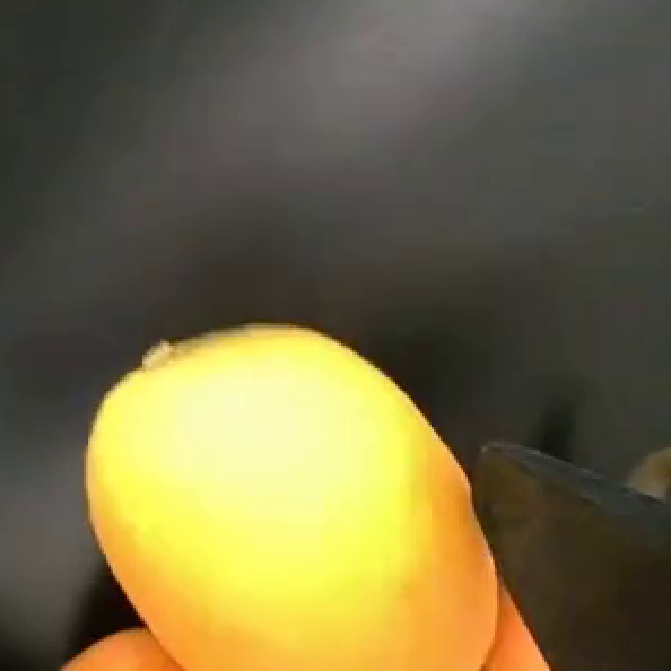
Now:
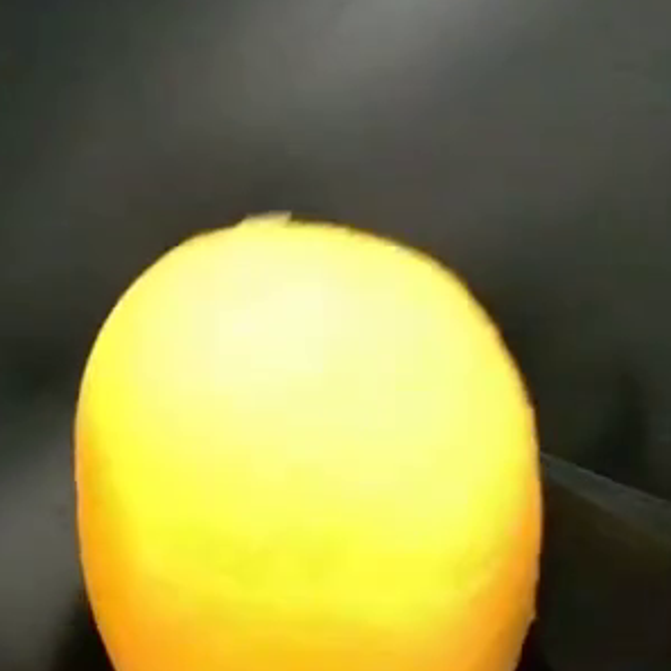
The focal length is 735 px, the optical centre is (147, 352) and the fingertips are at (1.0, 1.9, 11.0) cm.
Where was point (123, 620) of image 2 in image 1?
[132, 584]
